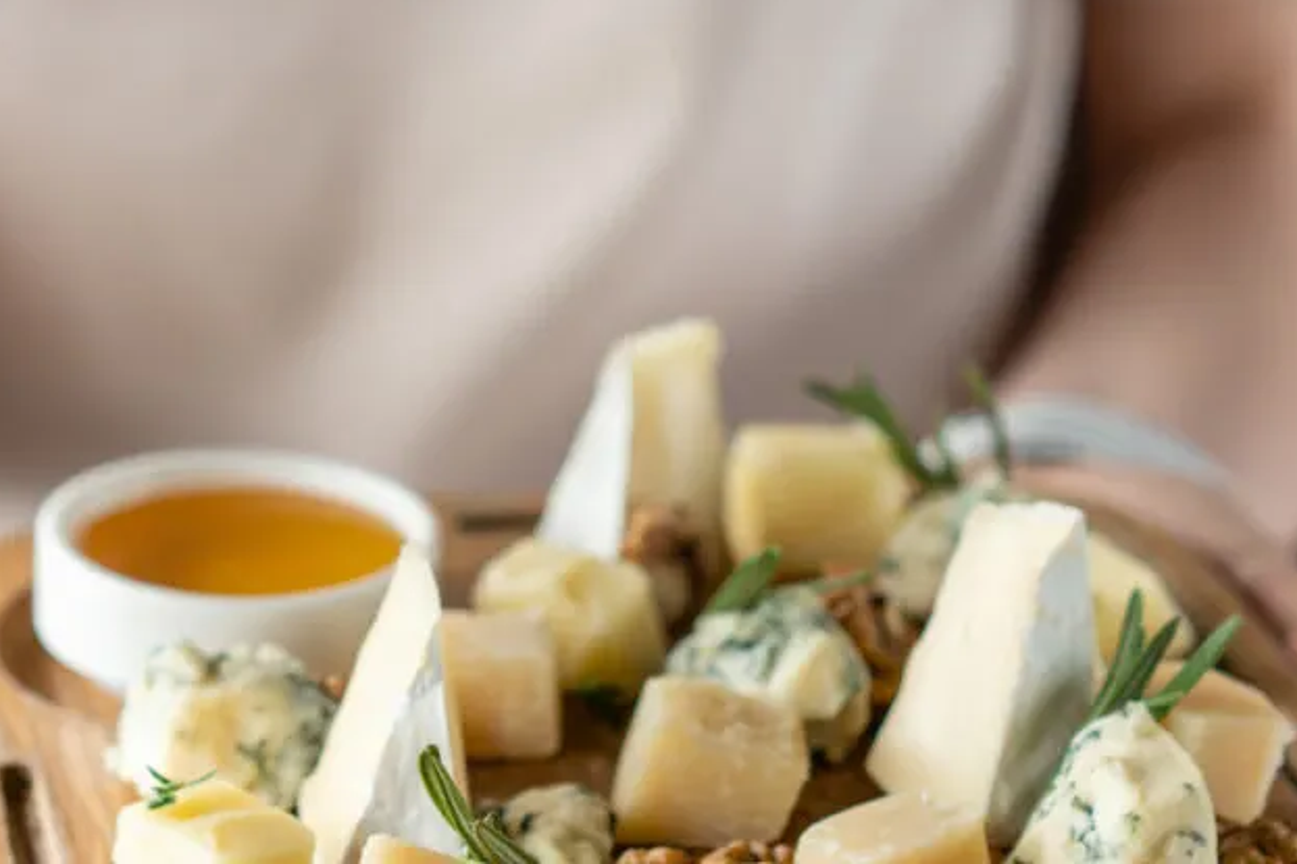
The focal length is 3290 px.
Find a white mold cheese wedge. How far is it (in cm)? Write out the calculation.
Position in the image: (996, 669)
Opposite edges: (954, 804), (1048, 502)
Span in pixels = √((1048 - 954)² + (804 - 502)²) = 316 px
True span ≈ 4.6 cm
Distance from the camera = focal length · true span / span in pixels = 3290 · 4.6 / 316 = 47.9 cm
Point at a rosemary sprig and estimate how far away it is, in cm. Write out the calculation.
Position in the image: (1148, 661)
Opposite edges: (1085, 719), (1237, 621)
Span in pixels = √((1237 - 1085)² + (719 - 621)²) = 181 px
True span ≈ 2.6 cm
Distance from the camera = focal length · true span / span in pixels = 3290 · 2.6 / 181 = 47.3 cm
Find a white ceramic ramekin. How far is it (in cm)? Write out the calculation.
Position in the image: (169, 615)
Opposite edges: (32, 590), (438, 538)
Span in pixels = √((438 - 32)² + (590 - 538)²) = 409 px
True span ≈ 6.4 cm
Distance from the camera = focal length · true span / span in pixels = 3290 · 6.4 / 409 = 51.5 cm
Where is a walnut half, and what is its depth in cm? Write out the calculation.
Position in the image: (873, 629)
Opposite edges: (842, 573), (896, 694)
Span in pixels = √((896 - 842)² + (694 - 573)²) = 133 px
True span ≈ 2.1 cm
Distance from the camera = focal length · true span / span in pixels = 3290 · 2.1 / 133 = 51.9 cm
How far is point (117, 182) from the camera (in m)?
0.62
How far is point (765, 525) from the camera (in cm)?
54.9
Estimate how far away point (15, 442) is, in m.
0.67
